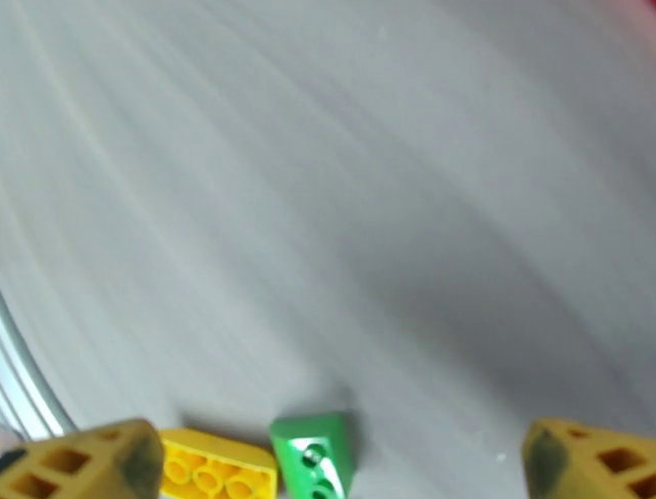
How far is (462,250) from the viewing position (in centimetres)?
16.5

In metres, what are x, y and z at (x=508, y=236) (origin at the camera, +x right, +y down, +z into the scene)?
(0.073, -0.005, 0.161)

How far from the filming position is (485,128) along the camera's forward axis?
0.542ft

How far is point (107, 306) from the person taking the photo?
0.643 ft

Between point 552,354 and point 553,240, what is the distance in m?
0.05

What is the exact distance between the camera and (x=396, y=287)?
0.556ft

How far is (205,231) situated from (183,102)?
0.07 m

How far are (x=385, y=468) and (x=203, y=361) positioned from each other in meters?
0.10

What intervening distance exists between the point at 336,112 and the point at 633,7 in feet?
0.58

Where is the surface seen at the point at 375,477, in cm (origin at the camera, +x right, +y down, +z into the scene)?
(2.0, 10.1, 16.7)

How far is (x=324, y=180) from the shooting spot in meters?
0.18

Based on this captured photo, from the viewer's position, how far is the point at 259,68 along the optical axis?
0.19 metres

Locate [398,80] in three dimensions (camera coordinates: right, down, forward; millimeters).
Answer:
(30, -73, 173)

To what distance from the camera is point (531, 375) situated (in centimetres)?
15.7

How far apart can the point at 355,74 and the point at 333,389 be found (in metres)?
0.14

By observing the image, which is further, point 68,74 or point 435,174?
point 68,74

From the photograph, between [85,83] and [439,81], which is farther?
[85,83]

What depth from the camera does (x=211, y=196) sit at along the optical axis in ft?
0.61

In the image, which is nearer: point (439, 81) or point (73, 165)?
point (439, 81)

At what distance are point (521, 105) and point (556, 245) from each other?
2.45 inches

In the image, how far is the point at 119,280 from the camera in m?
0.20
